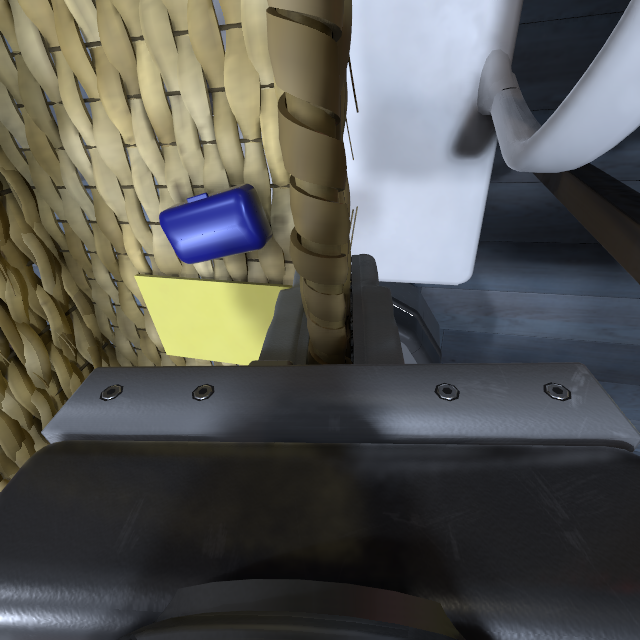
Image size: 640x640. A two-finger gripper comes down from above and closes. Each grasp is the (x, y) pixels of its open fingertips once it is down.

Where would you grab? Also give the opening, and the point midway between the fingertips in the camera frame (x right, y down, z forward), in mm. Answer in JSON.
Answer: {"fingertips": [[195, 170], [239, 265]], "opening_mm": 60, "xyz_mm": [-61, -60, 212]}

